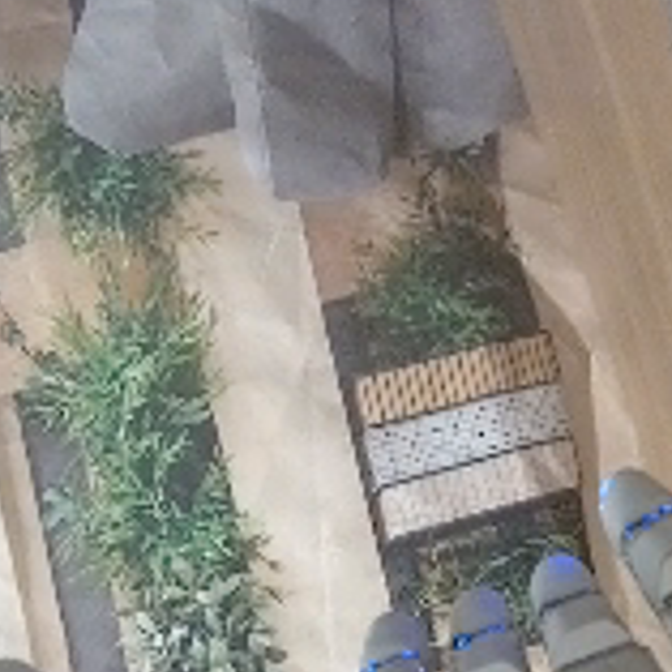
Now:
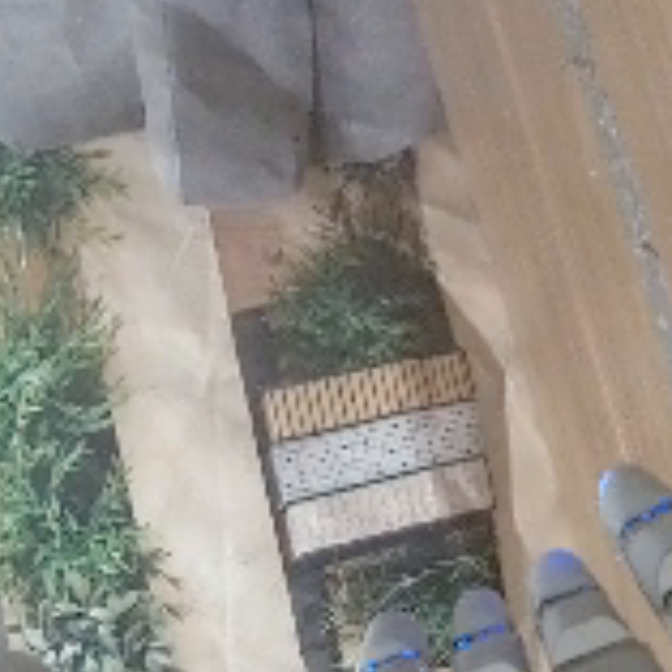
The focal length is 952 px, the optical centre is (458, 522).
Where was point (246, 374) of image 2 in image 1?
[338, 362]
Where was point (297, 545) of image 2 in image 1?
[391, 528]
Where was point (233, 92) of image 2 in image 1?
[316, 85]
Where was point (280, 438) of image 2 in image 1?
[373, 424]
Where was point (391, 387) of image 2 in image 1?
[479, 370]
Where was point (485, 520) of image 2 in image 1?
[574, 498]
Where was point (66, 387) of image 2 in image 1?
[167, 380]
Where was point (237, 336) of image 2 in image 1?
[329, 325]
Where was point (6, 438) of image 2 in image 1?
[113, 431]
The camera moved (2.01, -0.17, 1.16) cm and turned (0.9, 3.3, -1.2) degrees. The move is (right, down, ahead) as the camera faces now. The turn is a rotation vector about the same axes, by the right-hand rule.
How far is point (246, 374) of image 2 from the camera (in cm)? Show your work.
Match in image 1: (338, 362)
Lens distortion: small, but non-square pixels can throw off triangulation
Estimated depth ~ 54.2 cm
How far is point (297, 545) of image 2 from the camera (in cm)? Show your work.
Match in image 1: (391, 528)
Lens distortion: small
Without the rotation = (391, 528) rotated by (-0.9, -3.3, 1.2) degrees = (335, 541)
Disparity in x = 335 - 297 = 38 px
Pixels from centre = 335 - 458 = -123 px
Depth = (focal length * move right - pixels from centre * move ahead) / disparity = (952 * 2.01 - (-123) * 1.16) / 38 = (1913.52 - (-142.68)) / 38 = 2056.2 / 38 = 54.1 cm
